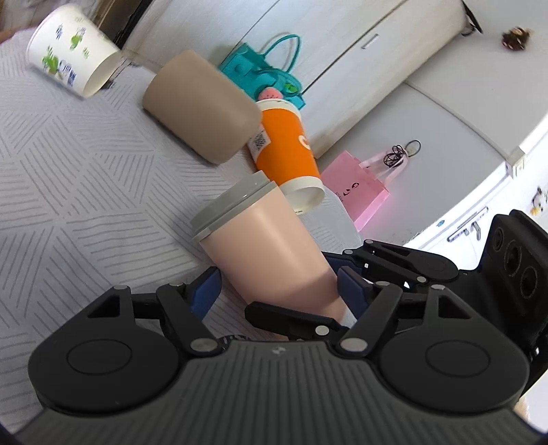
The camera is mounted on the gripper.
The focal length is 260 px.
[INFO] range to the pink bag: 970mm
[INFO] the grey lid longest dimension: 50mm
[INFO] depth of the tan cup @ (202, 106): 197mm
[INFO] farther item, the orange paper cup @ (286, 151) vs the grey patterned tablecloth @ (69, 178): The orange paper cup
